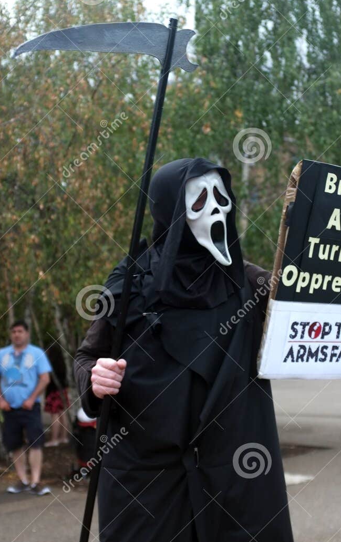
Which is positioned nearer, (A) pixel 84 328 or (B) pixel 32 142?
(B) pixel 32 142

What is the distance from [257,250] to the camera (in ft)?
48.9

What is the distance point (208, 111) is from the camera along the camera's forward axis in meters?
14.0

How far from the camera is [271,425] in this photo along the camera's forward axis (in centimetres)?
352

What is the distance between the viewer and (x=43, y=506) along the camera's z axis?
10.1m

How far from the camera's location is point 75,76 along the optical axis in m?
11.7

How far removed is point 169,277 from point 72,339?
12816mm

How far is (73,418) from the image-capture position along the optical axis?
1414cm

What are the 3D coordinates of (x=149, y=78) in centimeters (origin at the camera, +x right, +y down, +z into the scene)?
(-29, -267, 1257)

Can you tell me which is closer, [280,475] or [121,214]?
[280,475]

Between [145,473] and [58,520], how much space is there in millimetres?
6308

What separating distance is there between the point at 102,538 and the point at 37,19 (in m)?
9.21

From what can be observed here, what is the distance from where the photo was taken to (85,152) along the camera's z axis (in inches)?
452

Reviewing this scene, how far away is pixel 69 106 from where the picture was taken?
11.5 meters

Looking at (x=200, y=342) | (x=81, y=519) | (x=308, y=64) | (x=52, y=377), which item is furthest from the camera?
(x=52, y=377)

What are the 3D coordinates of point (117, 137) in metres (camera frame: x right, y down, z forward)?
(-0.72, -1.83, 12.47)

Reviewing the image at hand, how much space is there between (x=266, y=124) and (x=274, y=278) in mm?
11325

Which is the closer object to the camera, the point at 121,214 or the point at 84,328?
the point at 121,214

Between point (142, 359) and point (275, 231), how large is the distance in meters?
11.5

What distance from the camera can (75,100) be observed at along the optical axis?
1156 cm

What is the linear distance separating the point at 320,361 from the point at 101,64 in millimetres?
8991

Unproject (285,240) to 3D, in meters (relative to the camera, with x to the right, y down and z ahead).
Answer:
(0.43, -0.11, 3.41)

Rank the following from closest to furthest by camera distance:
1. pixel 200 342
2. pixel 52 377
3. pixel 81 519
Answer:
pixel 200 342 < pixel 81 519 < pixel 52 377
